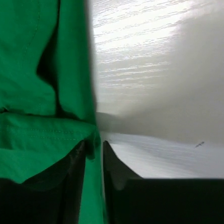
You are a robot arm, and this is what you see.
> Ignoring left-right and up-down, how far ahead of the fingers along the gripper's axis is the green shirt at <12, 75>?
approx. 5.8 centimetres
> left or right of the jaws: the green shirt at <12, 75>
left
